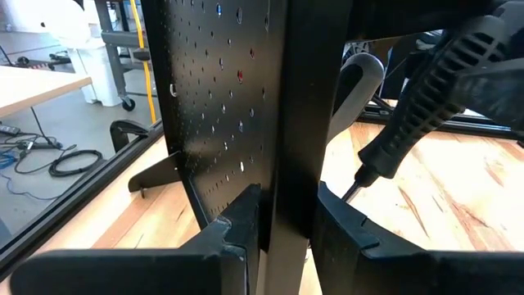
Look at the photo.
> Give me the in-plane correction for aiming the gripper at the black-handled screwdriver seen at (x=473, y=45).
7.8 centimetres right; 5.9 centimetres up
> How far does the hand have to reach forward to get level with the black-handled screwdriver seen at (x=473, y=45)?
2.2 centimetres
